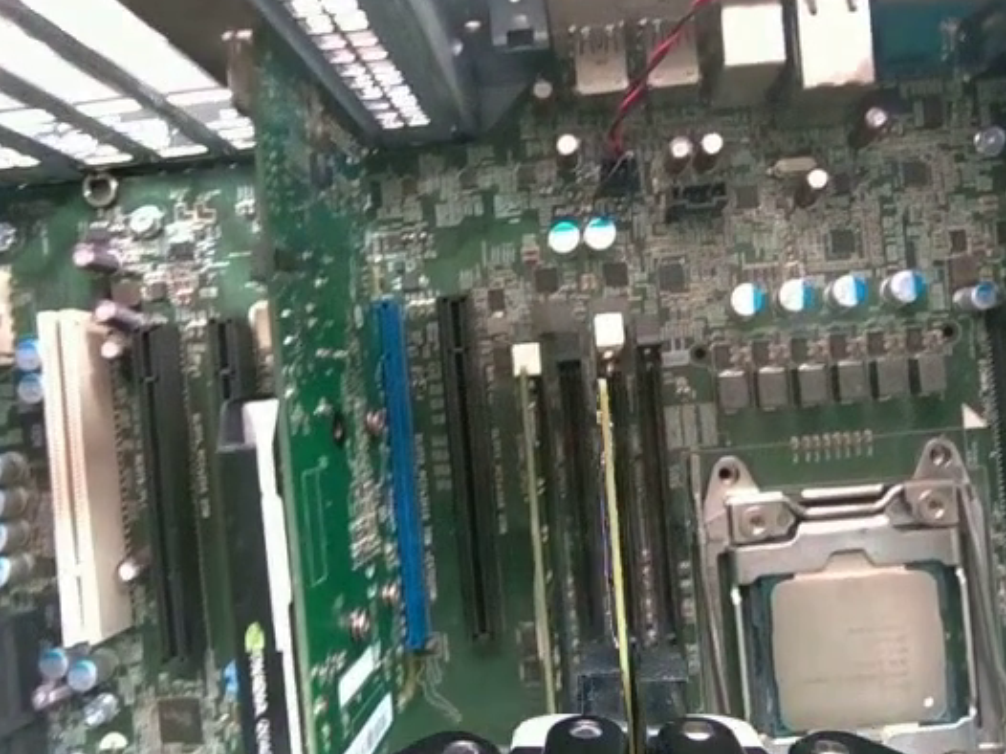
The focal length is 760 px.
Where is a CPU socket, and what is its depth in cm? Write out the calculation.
Location: (852, 601)
Endpoints: (706, 631), (997, 607)
Size in pixels = sqrt((997 - 706)^2 + (631 - 607)^2) = 292 px
True size: about 7.7 cm
Distance = focal length * true size / size in pixels = 760 * 7.7 / 292 = 20.0 cm
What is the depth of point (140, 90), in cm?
16.1
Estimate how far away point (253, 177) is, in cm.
20.7
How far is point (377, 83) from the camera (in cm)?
16.5
